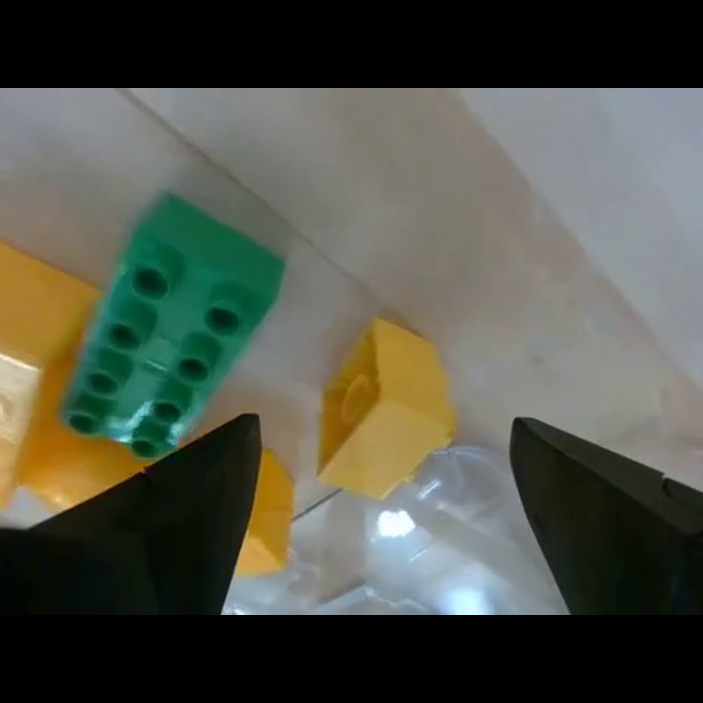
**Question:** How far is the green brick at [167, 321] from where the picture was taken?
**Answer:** 10.4cm

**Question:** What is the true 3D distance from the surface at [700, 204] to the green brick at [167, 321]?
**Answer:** 12.2cm

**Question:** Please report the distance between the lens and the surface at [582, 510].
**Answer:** 8.0cm

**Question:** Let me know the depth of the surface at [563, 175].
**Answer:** 10.4cm

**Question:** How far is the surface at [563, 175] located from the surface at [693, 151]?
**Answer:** 2.7cm

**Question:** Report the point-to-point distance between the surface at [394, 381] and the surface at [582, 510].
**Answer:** 4.7cm

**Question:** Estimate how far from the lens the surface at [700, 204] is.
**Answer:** 10.8cm

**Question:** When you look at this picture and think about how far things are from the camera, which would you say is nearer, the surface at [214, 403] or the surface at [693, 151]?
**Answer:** the surface at [693, 151]

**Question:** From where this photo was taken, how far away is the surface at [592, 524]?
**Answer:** 7.8cm

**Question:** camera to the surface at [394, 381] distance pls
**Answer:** 11.1cm

